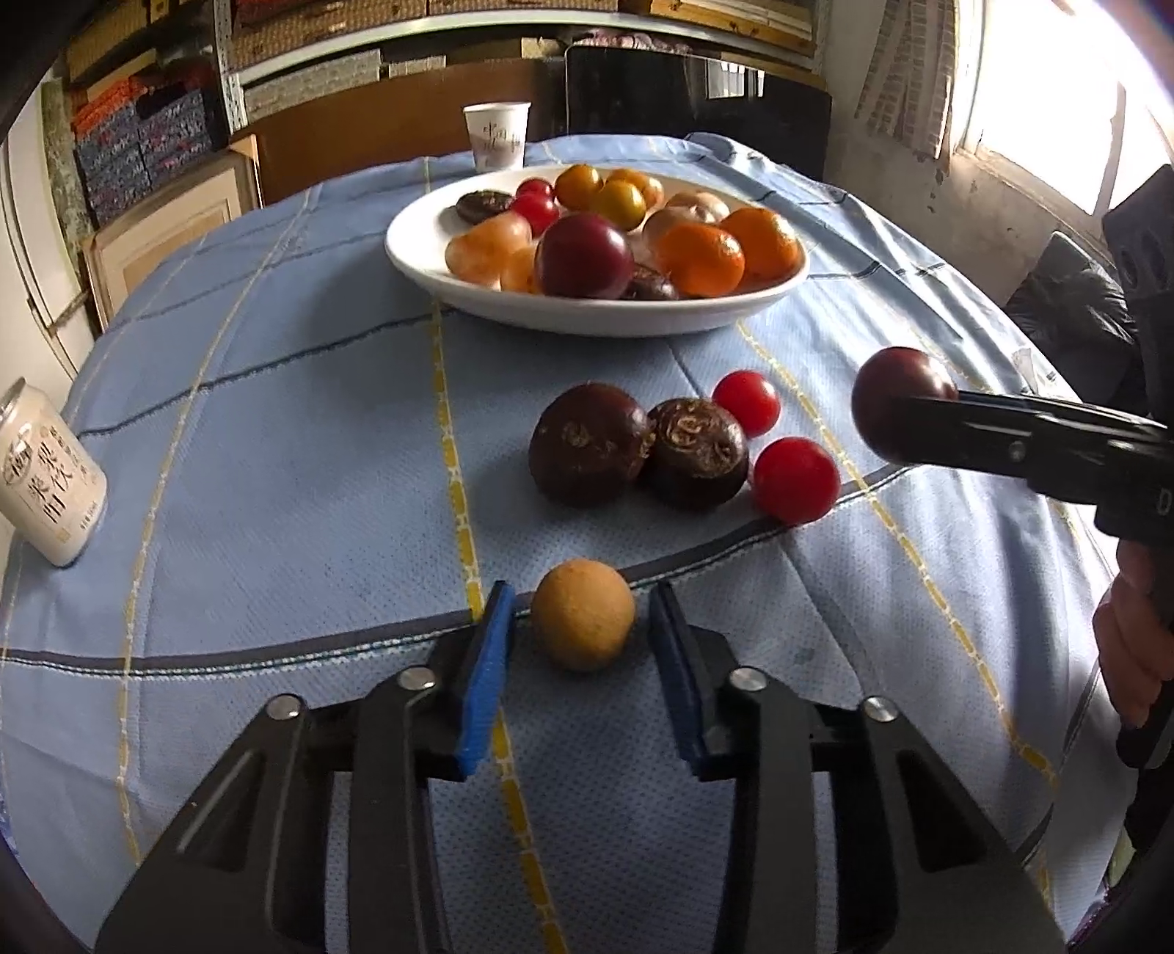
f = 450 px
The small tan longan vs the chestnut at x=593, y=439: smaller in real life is the small tan longan.
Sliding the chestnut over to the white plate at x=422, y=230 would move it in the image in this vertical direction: up.
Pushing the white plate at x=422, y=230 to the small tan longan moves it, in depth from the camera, closer
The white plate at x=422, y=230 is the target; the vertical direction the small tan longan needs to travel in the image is up.
